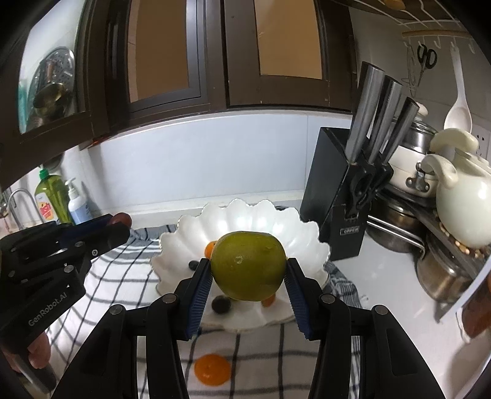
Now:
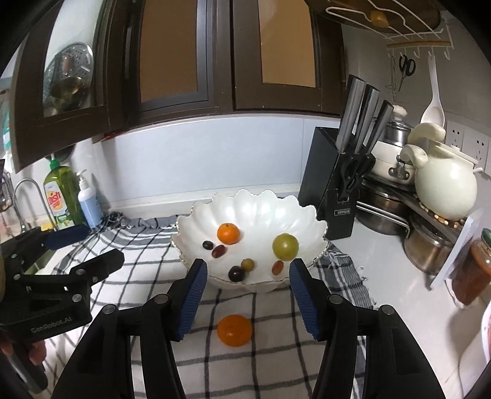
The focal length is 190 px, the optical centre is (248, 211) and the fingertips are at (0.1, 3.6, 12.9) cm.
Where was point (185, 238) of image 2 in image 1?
[169, 258]
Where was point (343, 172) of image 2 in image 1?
[353, 187]
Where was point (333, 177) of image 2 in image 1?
[341, 191]
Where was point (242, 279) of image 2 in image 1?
[228, 311]
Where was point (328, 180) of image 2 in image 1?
[334, 195]
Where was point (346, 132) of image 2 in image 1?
[359, 137]
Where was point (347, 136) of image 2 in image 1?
[360, 141]
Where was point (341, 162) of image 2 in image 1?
[351, 175]
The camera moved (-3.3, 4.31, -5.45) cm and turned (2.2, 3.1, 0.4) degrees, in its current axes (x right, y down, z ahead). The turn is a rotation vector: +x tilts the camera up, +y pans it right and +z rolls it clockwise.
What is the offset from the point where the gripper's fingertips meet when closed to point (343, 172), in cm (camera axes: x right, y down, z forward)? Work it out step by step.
Match in image 1: (353, 187)
Lens distortion: too large to triangulate
Depth by eye ~ 29.3 cm
Right of the camera ~ 16.4 cm
Down from the camera ~ -6.6 cm
Offset = (right, down, depth) - fingertips = (16.4, -6.6, 29.3) - (0.1, 3.6, 12.9) = (16.3, -10.2, 16.4) cm
Between the fingers? no
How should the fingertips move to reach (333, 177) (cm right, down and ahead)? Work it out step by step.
Match in image 1: (341, 191)
Lens distortion: too large to triangulate
Depth by eye ~ 32.1 cm
Right of the camera ~ 15.8 cm
Down from the camera ~ -6.3 cm
Offset = (right, down, depth) - fingertips = (15.8, -6.3, 32.1) - (0.1, 3.6, 12.9) = (15.7, -9.9, 19.2) cm
Between the fingers? no
